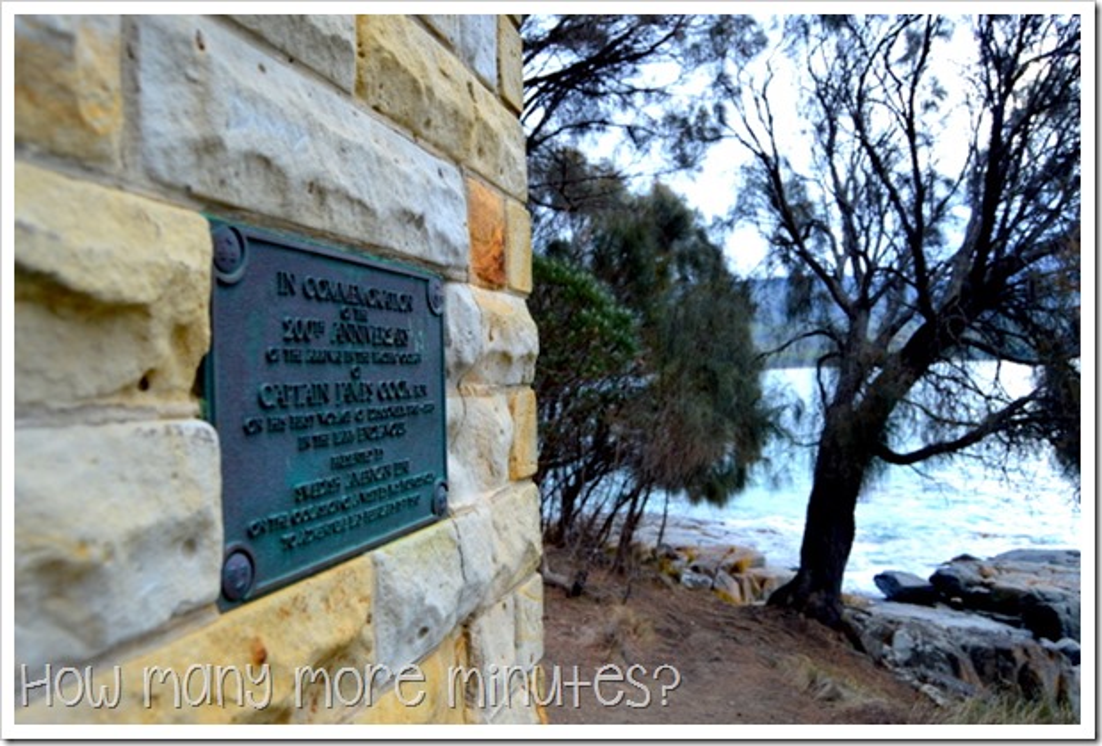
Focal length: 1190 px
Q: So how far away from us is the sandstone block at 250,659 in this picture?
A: 5.0ft
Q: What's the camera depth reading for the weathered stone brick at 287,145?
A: 5.2ft
